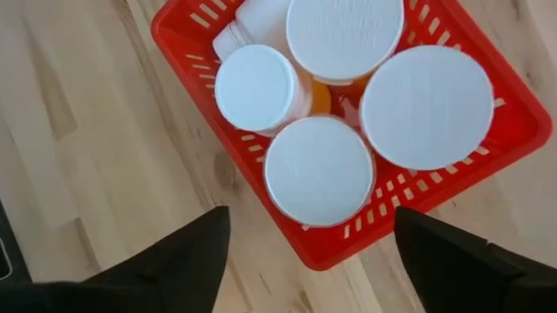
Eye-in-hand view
Measured left/right from the fingertips, the basket near <189, 22> sits 6cm left.
Pointing the TCP at the bottle near <343, 33> means moving it in the image up.
The forward distance from the fingertips along the approach axis to the bottle near <343, 33> is 3cm.
For the jaws to reach the white cap near <427, 104>, they need to travel 4cm right, 4cm up and 1cm forward.
Looking down the gripper's axis, the fingertips are behind the basket near <189, 22> by 8cm.
The TCP, moving up or down in the tool frame to center on the basket near <189, 22>, needs to go 7cm up.
Compared with the jaws, the bottle near <343, 33> is off to the right.
